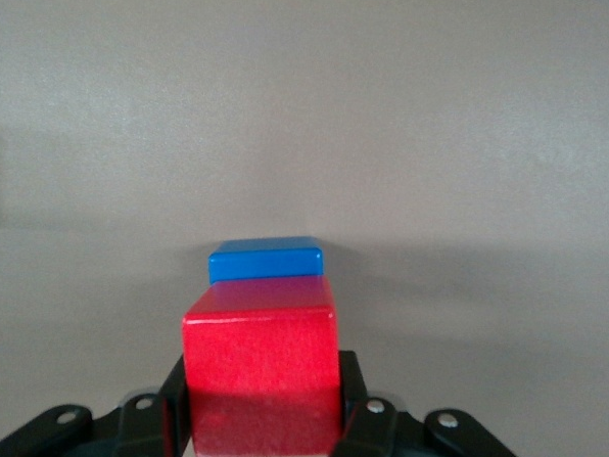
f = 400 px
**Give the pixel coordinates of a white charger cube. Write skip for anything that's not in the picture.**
skip

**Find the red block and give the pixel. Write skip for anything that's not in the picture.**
(260, 373)

